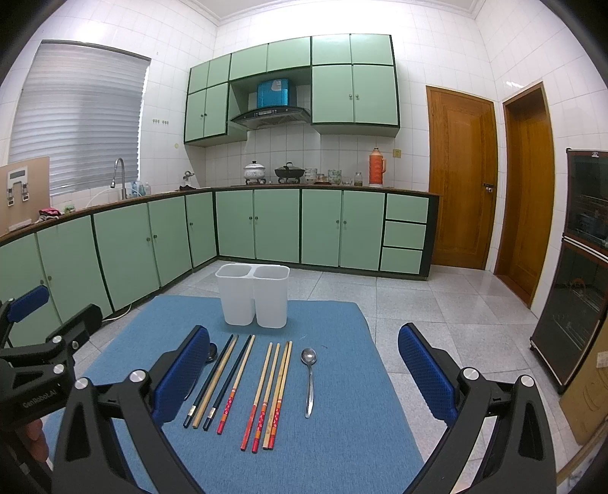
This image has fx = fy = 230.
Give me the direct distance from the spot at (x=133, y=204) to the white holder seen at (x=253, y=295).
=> 1.44 metres
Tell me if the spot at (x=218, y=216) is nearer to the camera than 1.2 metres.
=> no
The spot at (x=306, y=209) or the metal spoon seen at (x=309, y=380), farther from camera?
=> the spot at (x=306, y=209)
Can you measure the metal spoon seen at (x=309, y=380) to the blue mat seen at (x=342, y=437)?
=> 0.12 metres
